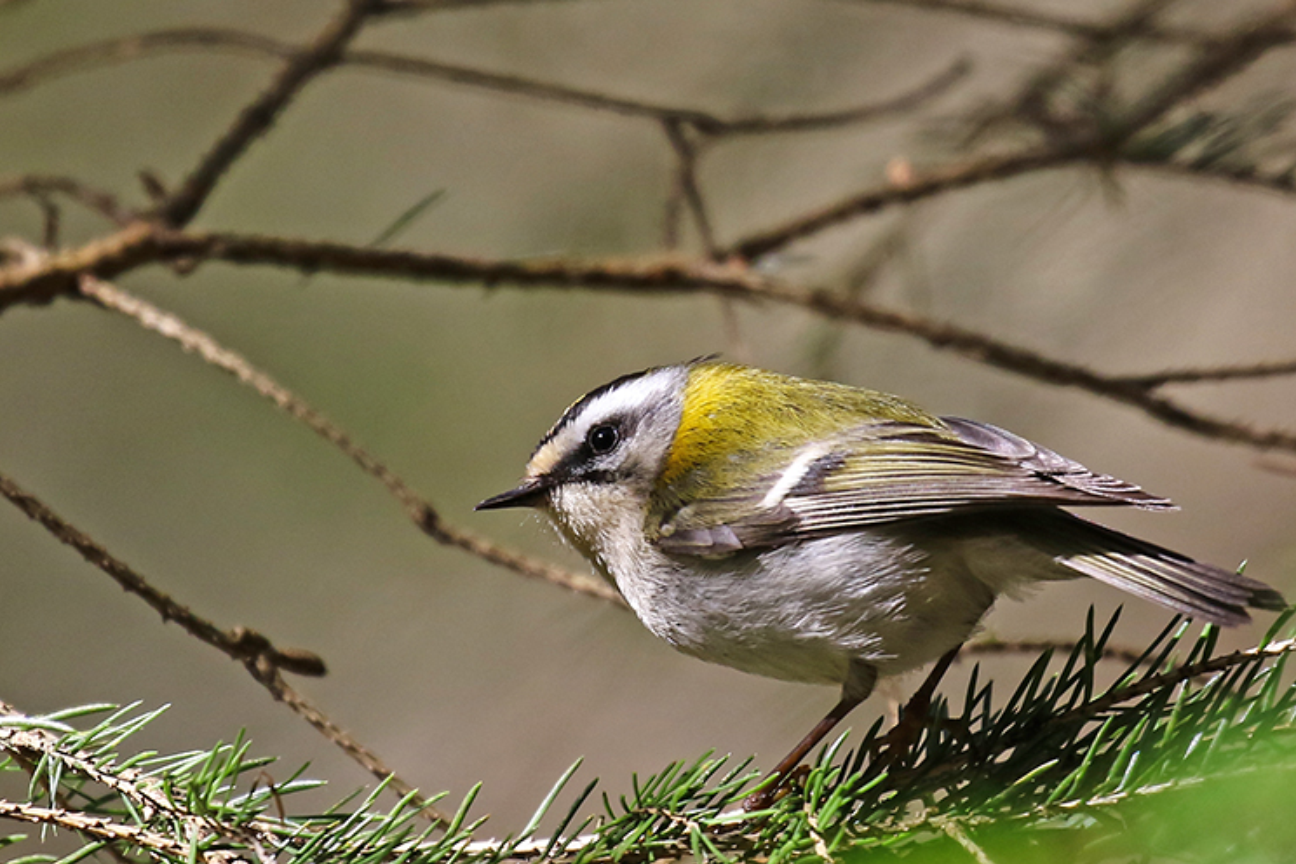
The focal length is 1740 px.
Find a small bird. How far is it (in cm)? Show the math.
Position in the image: (831, 528)
Endpoints: (476, 507), (1284, 605)
Size in pixels = √((1284 - 476)² + (605 - 507)²) = 814 px
True size ≈ 8.9 cm
Distance = focal length × true size / size in pixels = 1740 × 8.9 / 814 = 19.0 cm
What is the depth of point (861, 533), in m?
0.187
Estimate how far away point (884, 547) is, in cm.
18.5
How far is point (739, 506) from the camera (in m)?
0.196
